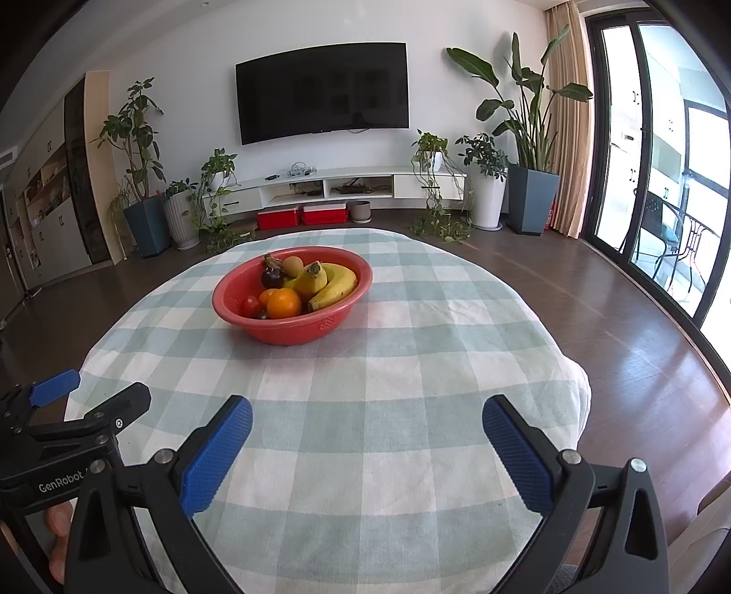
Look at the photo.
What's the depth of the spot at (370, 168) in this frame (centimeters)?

199.1 centimeters

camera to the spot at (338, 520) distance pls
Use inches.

6.2 inches

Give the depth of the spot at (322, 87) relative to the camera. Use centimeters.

159.0 centimeters

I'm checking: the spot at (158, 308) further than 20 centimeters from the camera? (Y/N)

Y

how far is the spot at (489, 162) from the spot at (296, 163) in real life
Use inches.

59.7 inches

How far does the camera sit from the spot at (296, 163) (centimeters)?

200.9 centimeters

